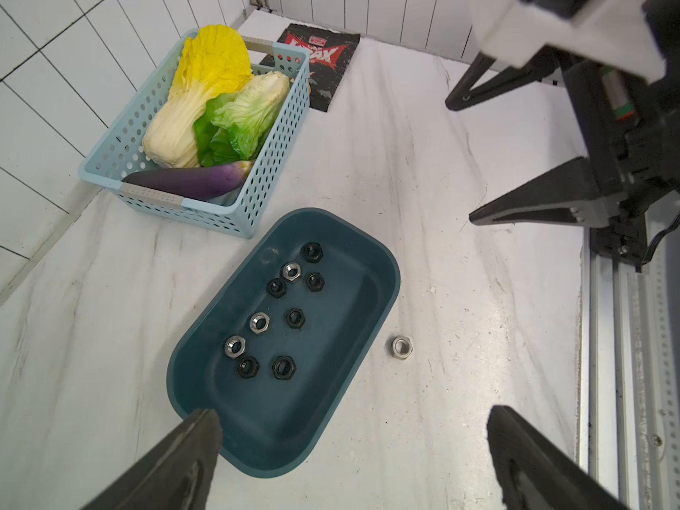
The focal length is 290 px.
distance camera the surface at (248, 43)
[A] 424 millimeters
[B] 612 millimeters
A
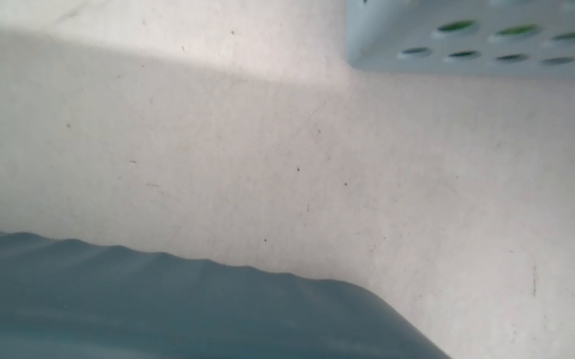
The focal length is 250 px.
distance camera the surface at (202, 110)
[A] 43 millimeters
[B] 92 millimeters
B
